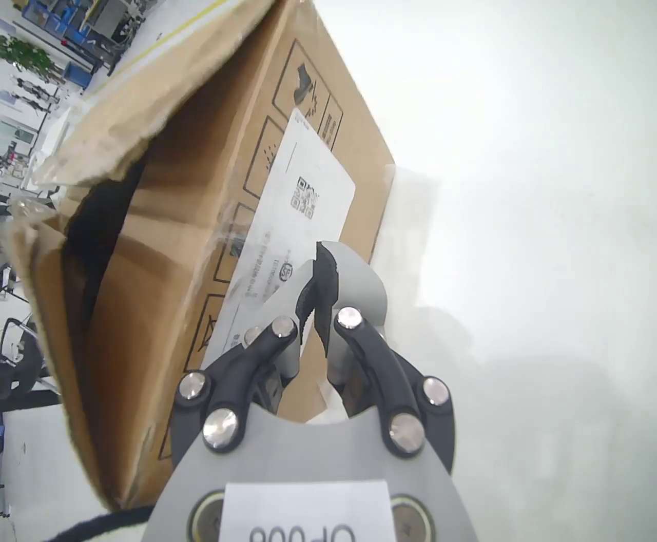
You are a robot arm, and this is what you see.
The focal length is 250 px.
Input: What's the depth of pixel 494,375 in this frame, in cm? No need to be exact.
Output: Roughly 16 centimetres from the viewpoint.
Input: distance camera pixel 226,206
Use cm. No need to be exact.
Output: It's 11 centimetres away.
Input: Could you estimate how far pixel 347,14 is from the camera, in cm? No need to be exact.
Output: Pixel 347,14 sits about 31 centimetres away.
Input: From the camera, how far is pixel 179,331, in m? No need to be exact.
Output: Somewhere near 0.10 metres.
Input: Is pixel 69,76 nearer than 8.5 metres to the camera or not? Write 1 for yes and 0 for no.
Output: 1
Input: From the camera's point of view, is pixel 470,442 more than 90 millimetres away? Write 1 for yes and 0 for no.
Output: 1
